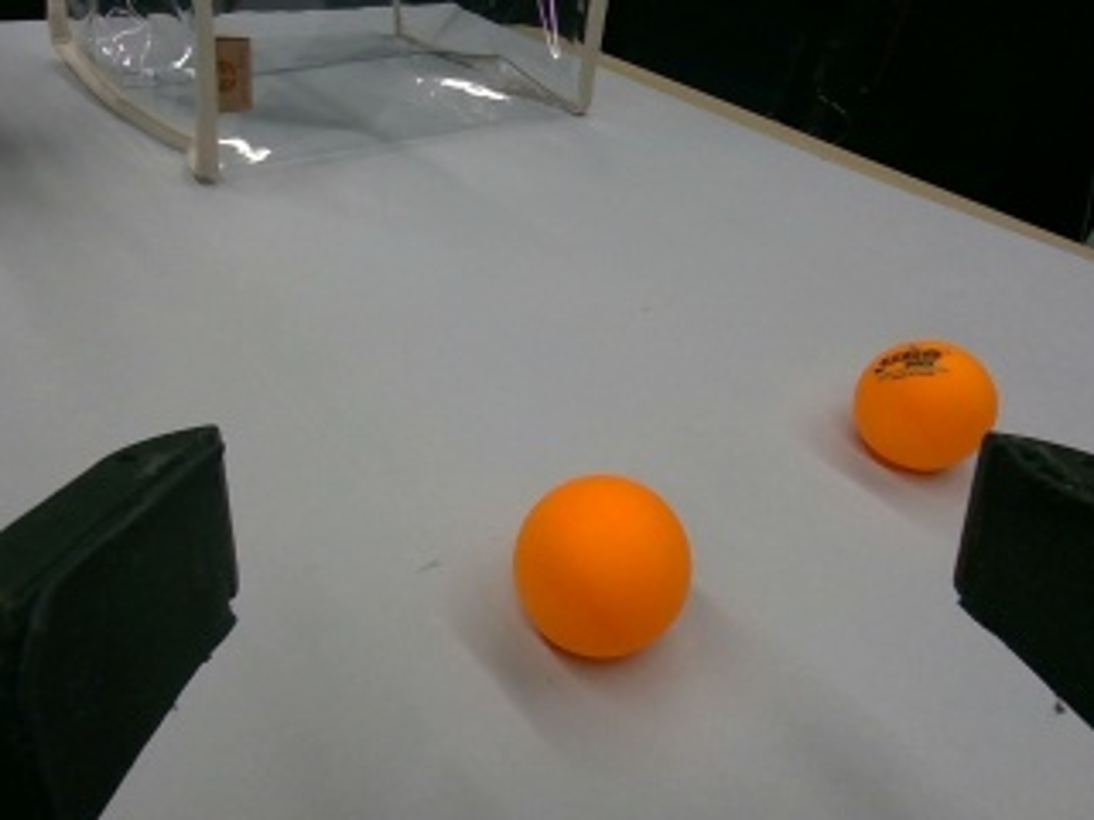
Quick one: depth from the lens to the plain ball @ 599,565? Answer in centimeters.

15.3 cm

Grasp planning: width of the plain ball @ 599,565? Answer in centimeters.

3.9 cm

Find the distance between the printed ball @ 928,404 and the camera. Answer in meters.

0.213 m

